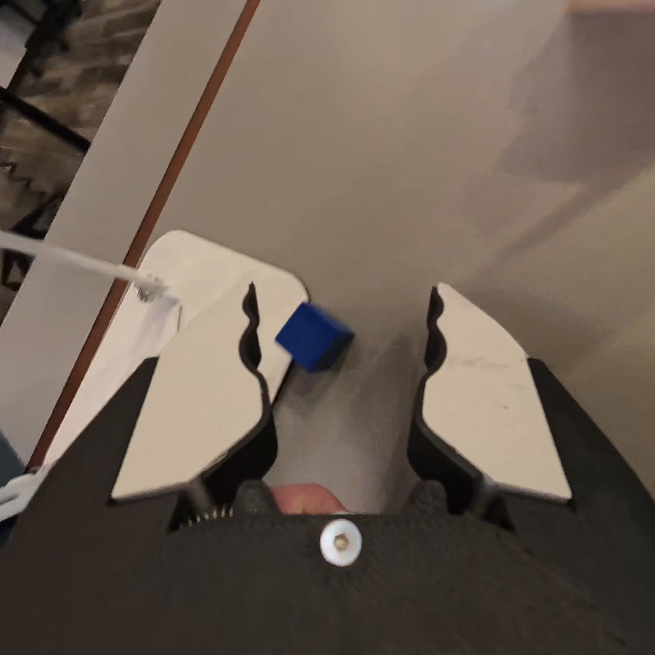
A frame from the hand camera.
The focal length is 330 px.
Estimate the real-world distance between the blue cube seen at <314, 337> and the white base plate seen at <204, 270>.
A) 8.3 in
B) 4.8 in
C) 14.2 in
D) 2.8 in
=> B)
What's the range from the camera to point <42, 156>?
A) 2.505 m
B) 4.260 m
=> A)
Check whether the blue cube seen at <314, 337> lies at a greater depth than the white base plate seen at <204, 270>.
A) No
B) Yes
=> A)
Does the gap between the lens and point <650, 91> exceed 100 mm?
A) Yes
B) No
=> A)
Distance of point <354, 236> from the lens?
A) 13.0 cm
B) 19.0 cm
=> B)
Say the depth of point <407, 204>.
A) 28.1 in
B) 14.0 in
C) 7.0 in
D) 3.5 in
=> C)
